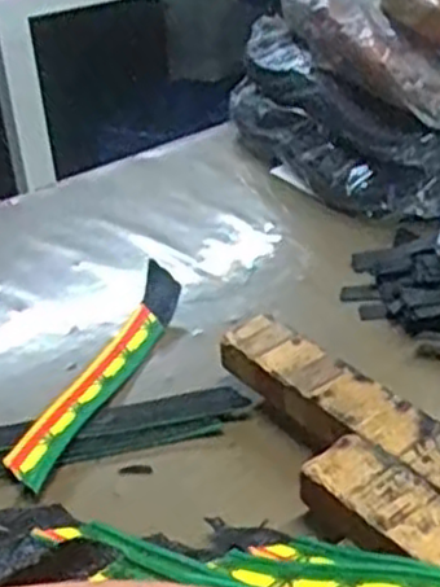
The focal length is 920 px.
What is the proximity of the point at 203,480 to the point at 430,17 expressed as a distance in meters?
0.432

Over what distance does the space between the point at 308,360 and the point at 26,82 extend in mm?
1068

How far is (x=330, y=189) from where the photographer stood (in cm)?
75.7

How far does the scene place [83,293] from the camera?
689 millimetres

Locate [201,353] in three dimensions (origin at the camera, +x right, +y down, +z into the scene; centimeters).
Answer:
(-1.2, 3.9, 59.9)

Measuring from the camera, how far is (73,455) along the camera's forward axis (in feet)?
1.701

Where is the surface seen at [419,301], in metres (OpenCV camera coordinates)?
(0.131, 0.005, 0.597)

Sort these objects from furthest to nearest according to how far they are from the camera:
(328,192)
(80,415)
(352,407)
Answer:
(328,192) > (80,415) > (352,407)

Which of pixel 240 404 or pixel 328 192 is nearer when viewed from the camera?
pixel 240 404

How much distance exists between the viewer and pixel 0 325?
0.665 meters

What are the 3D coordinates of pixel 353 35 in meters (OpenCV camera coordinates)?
(0.106, -0.203, 0.733)

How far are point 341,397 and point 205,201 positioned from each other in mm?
333

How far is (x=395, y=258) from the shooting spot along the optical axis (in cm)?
65.4

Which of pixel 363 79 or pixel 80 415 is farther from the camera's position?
pixel 363 79

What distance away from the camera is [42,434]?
0.521 meters

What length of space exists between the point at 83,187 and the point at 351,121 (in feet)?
0.806

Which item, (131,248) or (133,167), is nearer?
(131,248)

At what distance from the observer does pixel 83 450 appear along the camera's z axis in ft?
1.715

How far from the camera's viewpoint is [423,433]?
45.2 centimetres

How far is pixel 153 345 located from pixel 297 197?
0.261 m

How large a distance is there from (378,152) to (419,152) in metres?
0.043

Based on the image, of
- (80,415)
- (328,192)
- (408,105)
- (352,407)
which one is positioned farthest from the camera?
(328,192)

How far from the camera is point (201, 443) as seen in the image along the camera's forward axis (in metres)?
0.523
